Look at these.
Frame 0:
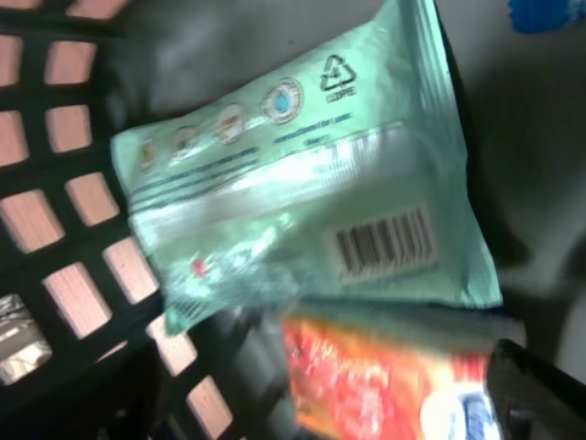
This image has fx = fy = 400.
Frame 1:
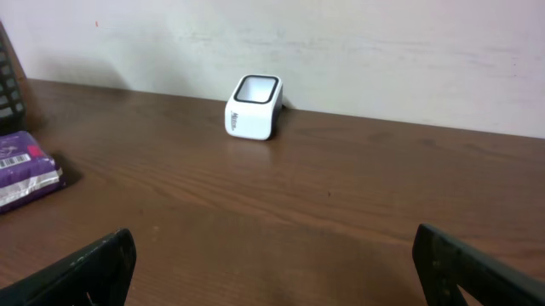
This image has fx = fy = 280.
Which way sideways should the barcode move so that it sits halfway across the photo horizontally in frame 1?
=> Right.
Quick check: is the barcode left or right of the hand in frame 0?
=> Right.
